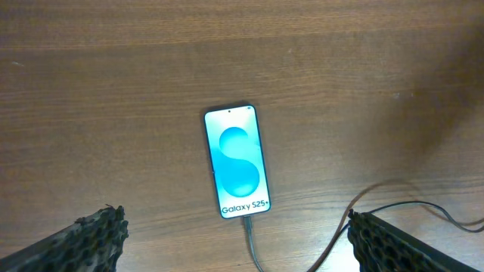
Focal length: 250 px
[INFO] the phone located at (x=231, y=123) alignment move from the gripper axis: 16 mm to the left; 66 mm down.
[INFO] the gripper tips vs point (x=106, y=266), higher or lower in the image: Higher.
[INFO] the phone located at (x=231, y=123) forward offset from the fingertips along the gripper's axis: 254 mm.
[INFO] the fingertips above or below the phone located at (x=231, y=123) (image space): Below.
